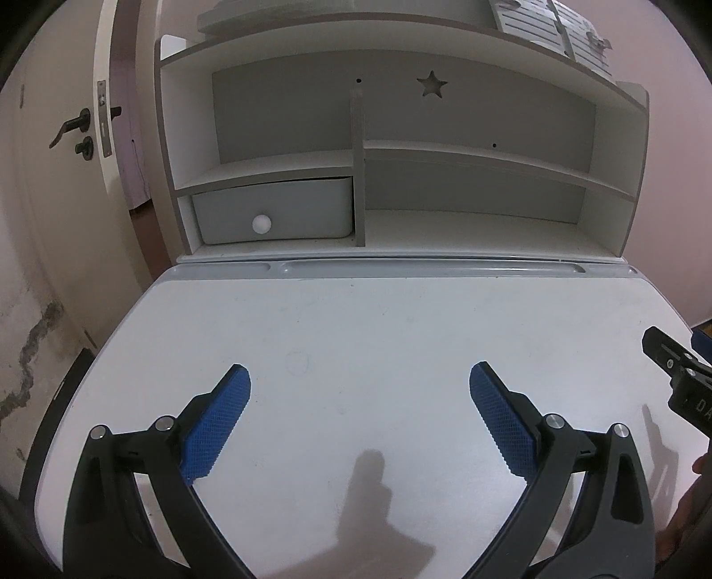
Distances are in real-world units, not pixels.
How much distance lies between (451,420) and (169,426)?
0.183 metres

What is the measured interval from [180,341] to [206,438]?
9.05 inches

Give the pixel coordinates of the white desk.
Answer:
(378, 321)

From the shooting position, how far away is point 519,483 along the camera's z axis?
128mm

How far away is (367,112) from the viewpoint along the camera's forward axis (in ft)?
1.349

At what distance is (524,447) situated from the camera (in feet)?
0.205

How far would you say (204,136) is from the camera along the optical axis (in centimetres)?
41.8

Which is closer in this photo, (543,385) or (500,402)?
(500,402)

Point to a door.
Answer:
(54, 177)

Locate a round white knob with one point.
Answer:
(260, 225)

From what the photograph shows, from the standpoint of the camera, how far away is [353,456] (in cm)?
16.4

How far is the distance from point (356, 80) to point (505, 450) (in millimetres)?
530

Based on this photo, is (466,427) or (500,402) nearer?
(500,402)

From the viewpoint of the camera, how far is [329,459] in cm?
16.3

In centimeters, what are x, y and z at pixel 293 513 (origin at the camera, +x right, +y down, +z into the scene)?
(-4.0, 14.1, 13.1)

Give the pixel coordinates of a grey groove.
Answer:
[401,268]

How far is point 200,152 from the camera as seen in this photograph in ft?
1.370

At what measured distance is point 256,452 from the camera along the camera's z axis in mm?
166

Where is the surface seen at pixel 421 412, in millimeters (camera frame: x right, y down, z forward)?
(50, 89, 189)

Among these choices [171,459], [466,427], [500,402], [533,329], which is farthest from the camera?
[533,329]

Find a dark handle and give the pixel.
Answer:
(71, 126)

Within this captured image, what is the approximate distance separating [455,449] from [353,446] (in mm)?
72

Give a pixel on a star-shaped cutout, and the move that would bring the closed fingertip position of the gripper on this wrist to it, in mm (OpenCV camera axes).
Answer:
(430, 84), offset (131, -405, 235)
